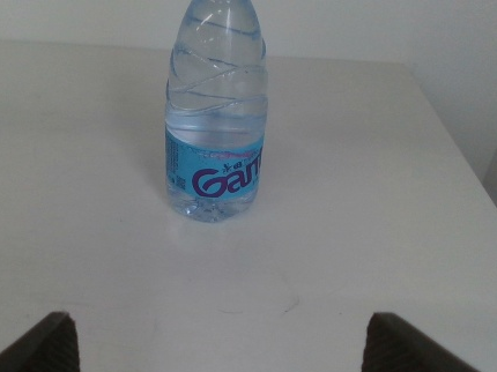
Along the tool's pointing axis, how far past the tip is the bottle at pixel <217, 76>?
20.4 cm ahead.

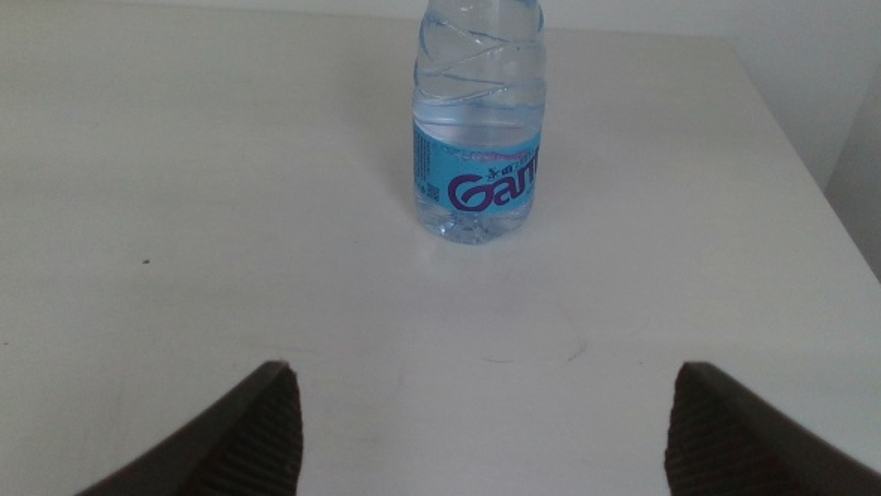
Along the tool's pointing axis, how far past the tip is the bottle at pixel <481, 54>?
20.4 cm ahead.

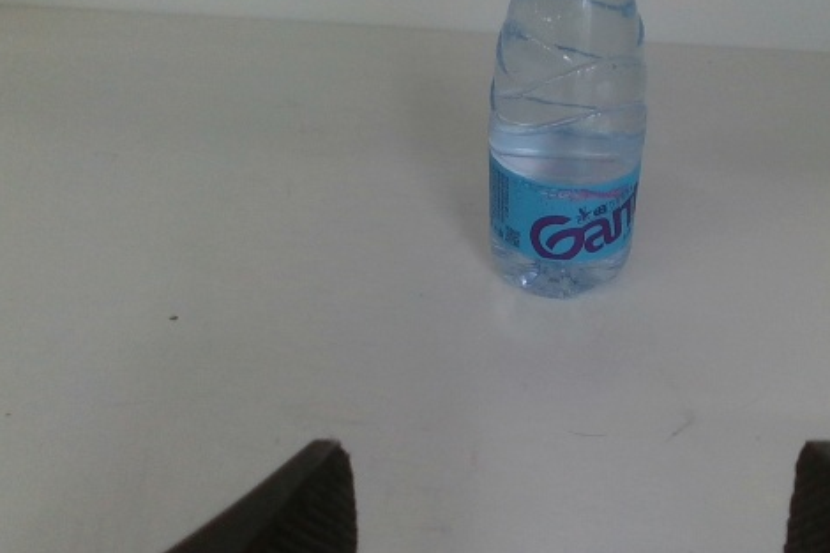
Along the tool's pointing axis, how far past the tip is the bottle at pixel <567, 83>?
20.4 cm ahead.

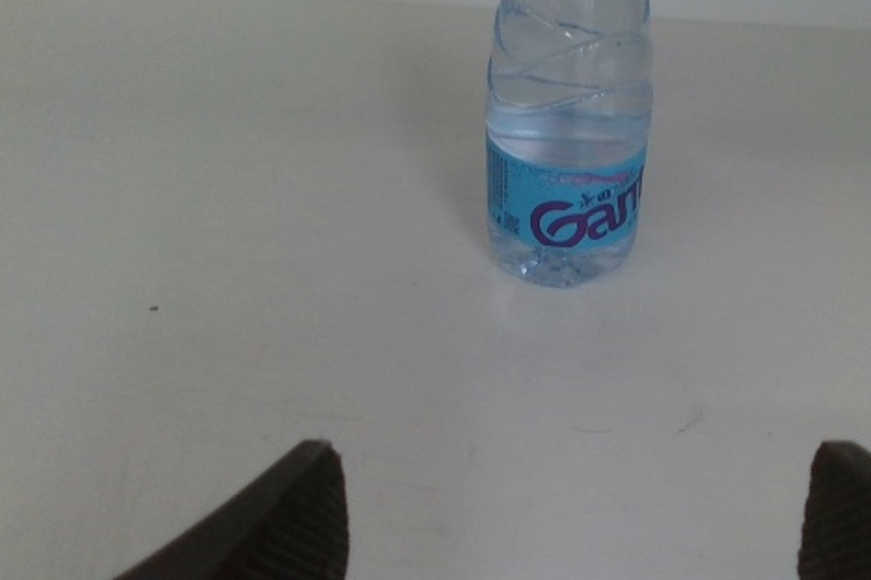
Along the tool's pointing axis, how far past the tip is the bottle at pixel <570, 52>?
20.4 cm ahead.

